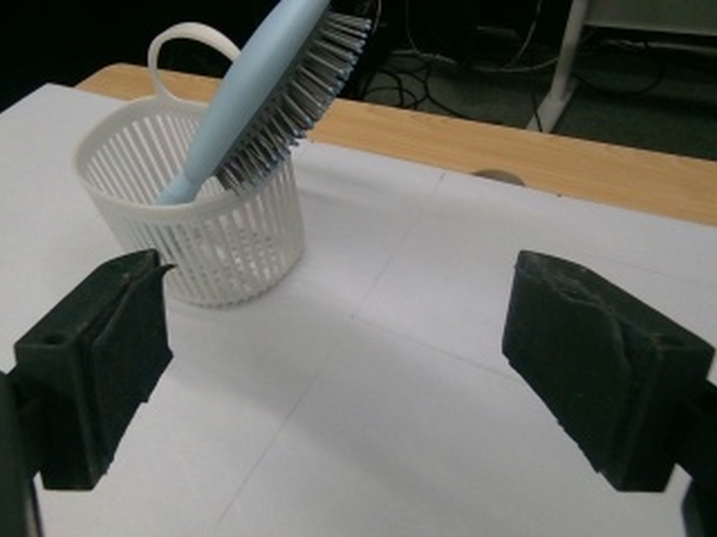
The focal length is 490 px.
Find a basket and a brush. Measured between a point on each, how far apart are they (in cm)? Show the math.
Basket: pixel (229, 236), depth ~ 26.5 cm
Brush: pixel (290, 72), depth ~ 19.1 cm
Gap in the image plane ~ 6.8 cm
Depth gap = 26.5 - 19.1 = 7.4 cm
Straight-line distance = sqrt(gap in the image plane**2 + depth gap**2) = sqrt(6.8**2 + 7.4**2) = 10.0 cm
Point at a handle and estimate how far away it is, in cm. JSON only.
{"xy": [187, 30], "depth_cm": 27.1}
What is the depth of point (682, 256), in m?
0.284
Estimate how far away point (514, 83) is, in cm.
168.0
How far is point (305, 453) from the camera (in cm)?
24.2
